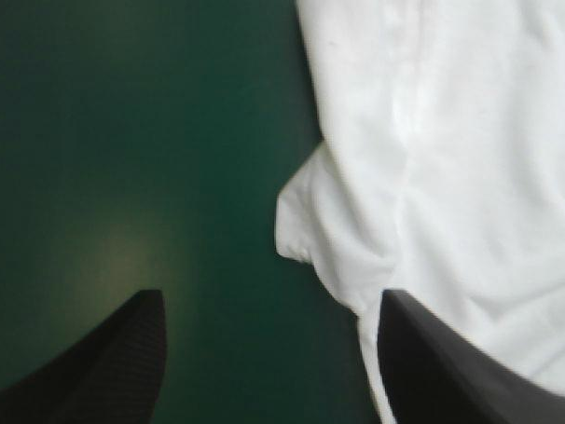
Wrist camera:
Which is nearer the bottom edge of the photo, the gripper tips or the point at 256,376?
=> The point at 256,376 is closer to the bottom edge than the gripper tips.
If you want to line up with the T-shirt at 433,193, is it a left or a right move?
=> Right, that's it.
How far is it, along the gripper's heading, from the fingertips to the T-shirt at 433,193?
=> 14.4 centimeters from the fingertips.
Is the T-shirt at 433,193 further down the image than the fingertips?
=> No.
